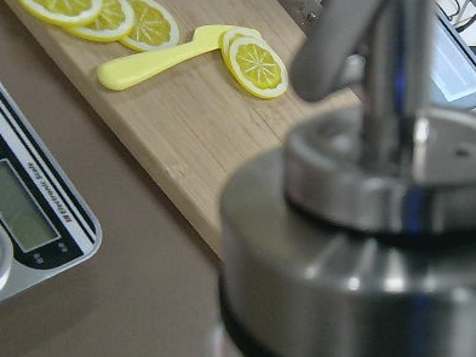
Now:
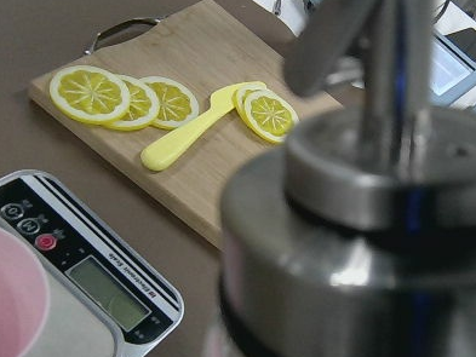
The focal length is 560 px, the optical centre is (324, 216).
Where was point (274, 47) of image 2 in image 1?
[279, 0]
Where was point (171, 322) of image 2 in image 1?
[81, 253]
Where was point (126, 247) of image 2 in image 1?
[50, 160]
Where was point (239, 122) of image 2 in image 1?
[220, 64]
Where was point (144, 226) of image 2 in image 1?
[83, 147]
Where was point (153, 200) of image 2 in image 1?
[101, 122]
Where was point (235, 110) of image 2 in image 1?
[219, 51]
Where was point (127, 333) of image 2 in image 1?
[24, 253]
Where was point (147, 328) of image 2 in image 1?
[50, 253]
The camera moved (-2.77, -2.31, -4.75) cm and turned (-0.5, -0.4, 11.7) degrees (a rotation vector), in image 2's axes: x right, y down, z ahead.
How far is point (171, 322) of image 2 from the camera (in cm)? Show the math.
In image 1: (81, 253)
Lens distortion: small
With the camera's turn undone = (81, 253) rotated by (0.5, 0.4, -11.7) degrees = (98, 296)
Disparity in x = 98 − 171 = -73 px
Pixels from centre = 98 − 324 = -226 px
Depth = (focal length × move right − pixels from centre × move ahead) / disparity = (560 × (-2.77) − (-226) × (-4.75)) / (-73) = (-1551.2 − 1073.5) / (-73) = -2624.7 / (-73) = 36.0 cm
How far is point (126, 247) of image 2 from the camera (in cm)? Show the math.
In image 1: (50, 160)
Lens distortion: small
With the camera's turn undone = (50, 160) rotated by (0.5, 0.4, -11.7) degrees = (49, 211)
Disparity in x = 49 − 126 = -77 px
Pixels from centre = 49 − 324 = -275 px
Depth = (focal length × move right − pixels from centre × move ahead) / disparity = (560 × (-2.77) − (-275) × (-4.75)) / (-77) = (-1551.2 − 1306.25) / (-77) = -2857.45 / (-77) = 37.1 cm
